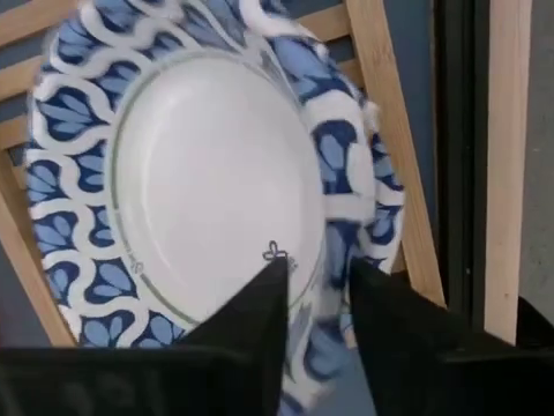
Operator: Horizontal and vertical move so the jaws point at the white blue-rimmed bowl at pixel 110,42?
Robot: left by 7.6 cm / up by 6.6 cm
Operator: Would the white blue-rimmed bowl at pixel 110,42 remain out ahead of the end effector after it moves 10 cm forward?
Robot: no
